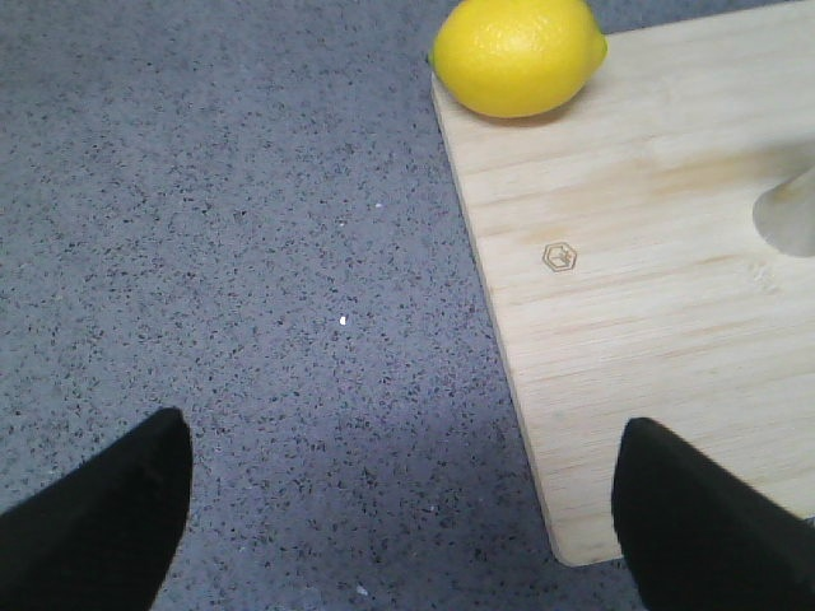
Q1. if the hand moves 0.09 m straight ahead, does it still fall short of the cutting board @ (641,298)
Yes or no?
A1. yes

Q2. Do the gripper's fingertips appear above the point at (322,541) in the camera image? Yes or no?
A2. yes

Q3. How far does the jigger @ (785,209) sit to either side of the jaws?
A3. 18.9 cm to the right

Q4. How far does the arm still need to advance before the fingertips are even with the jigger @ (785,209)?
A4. around 20.5 cm

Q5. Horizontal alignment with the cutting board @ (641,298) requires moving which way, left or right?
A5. right

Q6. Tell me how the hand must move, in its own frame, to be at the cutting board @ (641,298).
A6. 11.8 cm to the right, 4.6 cm down, 18.9 cm forward

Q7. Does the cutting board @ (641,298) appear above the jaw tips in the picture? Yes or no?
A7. yes

